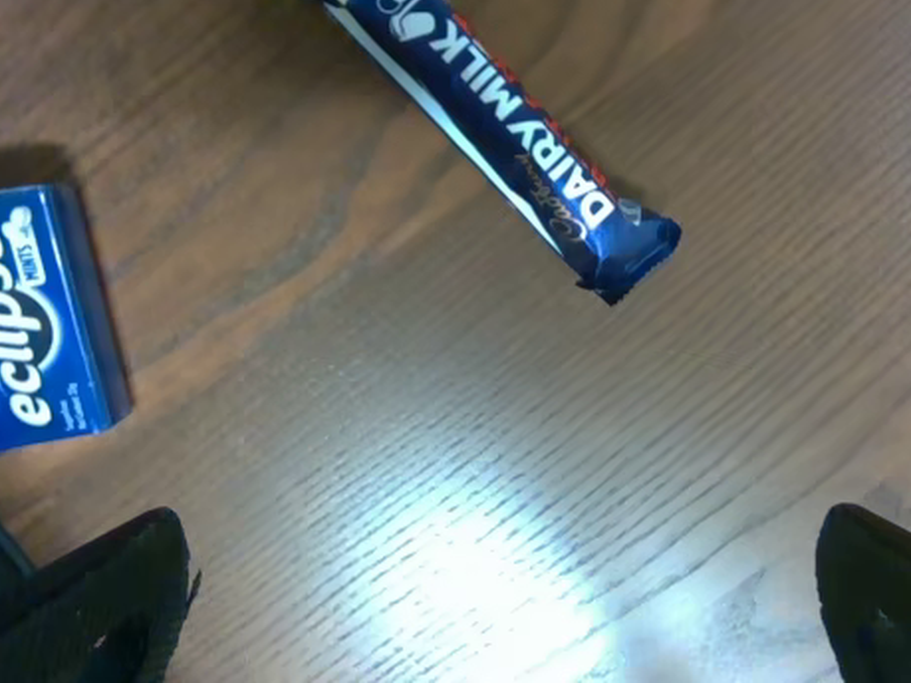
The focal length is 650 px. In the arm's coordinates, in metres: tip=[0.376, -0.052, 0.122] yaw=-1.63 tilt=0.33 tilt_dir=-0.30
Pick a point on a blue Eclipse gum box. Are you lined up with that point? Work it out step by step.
Blue Eclipse gum box: pixel (6, 245)
Going straight down, the gripper lands at: (462, 381)
Gap right in the picture ≈ -0.136 m
Gap up in the picture ≈ 0.047 m
Picture right, in the arm's axes = (cos(yaw), sin(yaw)) = (cos(-1.63), sin(-1.63)) = (-0.059, -0.998)
Picture up, in the arm's axes = (-sin(yaw), cos(yaw)) = (0.998, -0.059)
Move = gap right × picture right + gap up × picture up = -0.136 × (-0.059, -0.998) + 0.047 × (0.998, -0.059) = (0.055, 0.133) m
Target = tip + move = (0.376, -0.052) + (0.055, 0.133) = (0.431, 0.081) m
Distance to move = √(0.055² + 0.133²) = 0.144 m
Lined up (within 0.02 m)? 0.144 ≥ 0.02, so no
